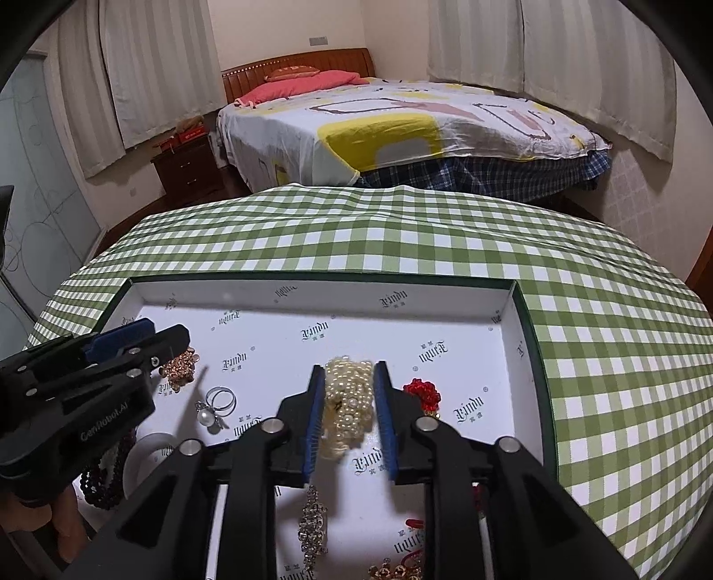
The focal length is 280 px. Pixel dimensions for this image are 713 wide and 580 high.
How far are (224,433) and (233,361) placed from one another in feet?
0.170

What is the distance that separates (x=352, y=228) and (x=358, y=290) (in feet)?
0.291

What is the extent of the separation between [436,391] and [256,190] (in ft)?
3.672

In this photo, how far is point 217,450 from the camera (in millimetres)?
67

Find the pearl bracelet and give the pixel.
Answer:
[350,401]

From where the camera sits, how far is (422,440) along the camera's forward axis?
69mm

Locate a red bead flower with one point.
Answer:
[424, 393]

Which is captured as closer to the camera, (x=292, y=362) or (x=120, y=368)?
(x=120, y=368)

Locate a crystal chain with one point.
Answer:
[314,526]

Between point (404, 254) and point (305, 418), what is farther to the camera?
point (404, 254)

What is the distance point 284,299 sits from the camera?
0.626ft

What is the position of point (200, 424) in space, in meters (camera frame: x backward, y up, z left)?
(-0.144, -0.075, 0.094)

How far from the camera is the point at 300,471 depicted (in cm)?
6.1

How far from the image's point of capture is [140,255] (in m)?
0.303

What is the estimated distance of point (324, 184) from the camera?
15.35 inches

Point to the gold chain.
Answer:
[180,365]

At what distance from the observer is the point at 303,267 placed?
0.231 m

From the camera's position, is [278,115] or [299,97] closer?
[278,115]

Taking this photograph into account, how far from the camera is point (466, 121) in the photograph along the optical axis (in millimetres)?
410

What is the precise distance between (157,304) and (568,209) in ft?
5.730

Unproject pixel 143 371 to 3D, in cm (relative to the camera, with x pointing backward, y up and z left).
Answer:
(-8.4, -2.6, 8.1)
